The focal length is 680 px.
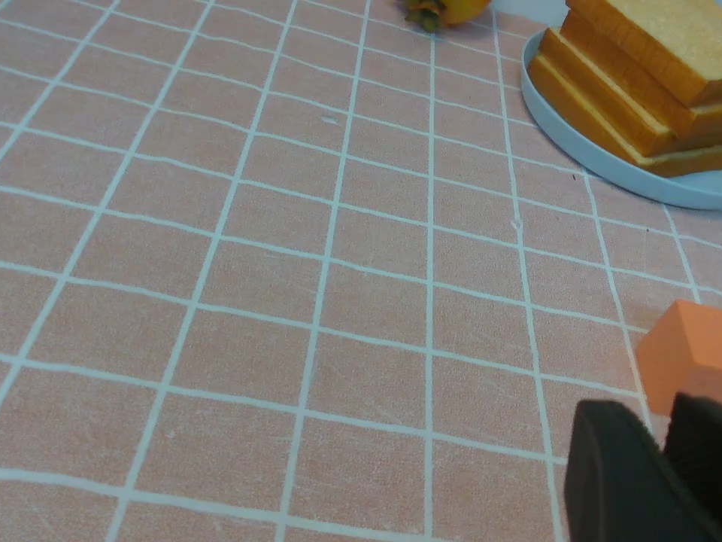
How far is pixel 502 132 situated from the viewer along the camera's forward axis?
0.43 metres

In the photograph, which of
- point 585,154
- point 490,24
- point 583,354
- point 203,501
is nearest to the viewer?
point 203,501

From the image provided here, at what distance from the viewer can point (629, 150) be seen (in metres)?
0.40

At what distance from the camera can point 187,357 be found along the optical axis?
268 millimetres

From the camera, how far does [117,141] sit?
1.140 ft

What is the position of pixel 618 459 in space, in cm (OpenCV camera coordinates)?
(3.5, 2.5, 9.0)

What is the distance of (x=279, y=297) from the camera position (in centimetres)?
30.5

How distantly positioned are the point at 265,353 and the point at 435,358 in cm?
7.3

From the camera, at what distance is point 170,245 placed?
0.31 m

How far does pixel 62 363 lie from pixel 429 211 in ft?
0.64

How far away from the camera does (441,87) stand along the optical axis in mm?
457

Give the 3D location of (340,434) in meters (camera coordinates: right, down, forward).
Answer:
(-0.008, 0.063, 0.263)

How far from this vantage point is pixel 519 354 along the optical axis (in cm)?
30.1

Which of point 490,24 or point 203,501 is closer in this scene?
point 203,501

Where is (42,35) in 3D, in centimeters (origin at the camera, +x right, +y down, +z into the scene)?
(-18.0, -13.4, 39.5)

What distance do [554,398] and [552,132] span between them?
0.20 meters

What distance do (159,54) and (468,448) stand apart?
0.975 feet

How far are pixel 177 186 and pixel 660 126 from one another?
270 mm

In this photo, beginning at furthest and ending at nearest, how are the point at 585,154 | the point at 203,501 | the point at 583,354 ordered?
the point at 585,154, the point at 583,354, the point at 203,501

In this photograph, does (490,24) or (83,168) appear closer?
(83,168)

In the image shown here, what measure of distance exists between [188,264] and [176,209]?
0.04 metres

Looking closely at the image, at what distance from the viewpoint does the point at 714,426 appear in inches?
4.01
